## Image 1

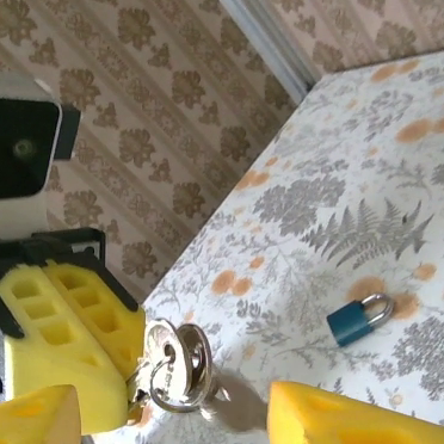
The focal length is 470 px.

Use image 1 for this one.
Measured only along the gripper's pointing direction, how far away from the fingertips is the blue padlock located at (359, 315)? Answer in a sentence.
The forward distance from the fingertips along the gripper's axis to the blue padlock located at (359, 315) is 28.7 cm.
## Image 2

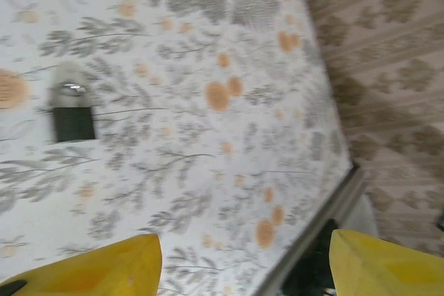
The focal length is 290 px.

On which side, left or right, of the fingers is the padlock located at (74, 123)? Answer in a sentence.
Relative to my fingers, the padlock located at (74, 123) is on my left.
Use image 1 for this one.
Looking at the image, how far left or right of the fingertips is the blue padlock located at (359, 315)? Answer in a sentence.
The side-to-side move that centers the gripper on the blue padlock located at (359, 315) is 18.0 cm right.
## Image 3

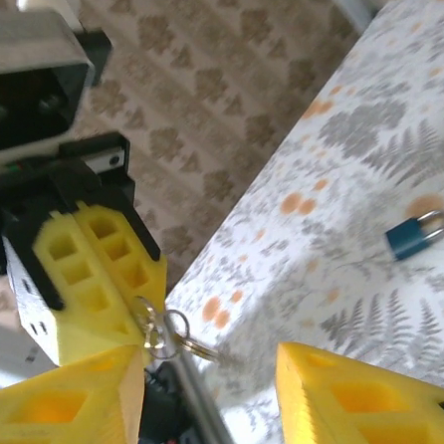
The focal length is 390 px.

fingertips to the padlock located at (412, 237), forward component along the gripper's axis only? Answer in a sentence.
The approach-axis offset between the TCP and the padlock located at (412, 237) is 26.3 cm.
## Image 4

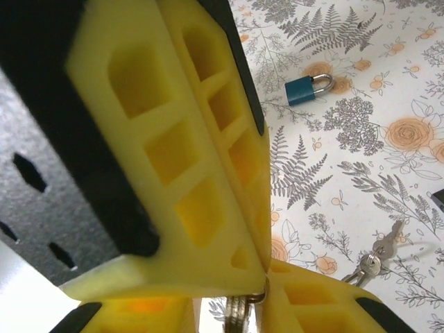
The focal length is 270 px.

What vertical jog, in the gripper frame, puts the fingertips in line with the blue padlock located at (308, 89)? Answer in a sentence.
Seen from the wrist camera, the blue padlock located at (308, 89) sits off the gripper axis vertically, at 1.4 cm up.
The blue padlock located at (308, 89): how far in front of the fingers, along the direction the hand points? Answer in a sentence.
The blue padlock located at (308, 89) lies ahead of the gripper tips, along the gripper axis, by 28.7 cm.
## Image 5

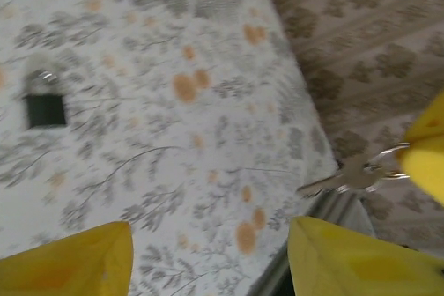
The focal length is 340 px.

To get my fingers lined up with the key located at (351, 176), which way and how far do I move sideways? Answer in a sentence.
The lateral move that lines the hand up with the key located at (351, 176) is 6.3 cm right.
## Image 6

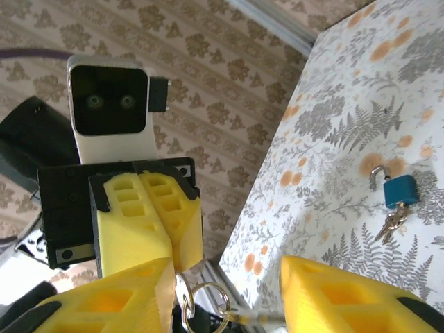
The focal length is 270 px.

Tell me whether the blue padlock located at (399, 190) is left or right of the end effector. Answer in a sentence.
The blue padlock located at (399, 190) lies to the gripper's right.
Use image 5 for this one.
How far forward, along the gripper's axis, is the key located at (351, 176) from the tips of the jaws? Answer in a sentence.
The remaining forward travel before the fingers are even with the key located at (351, 176) is 5.3 cm.
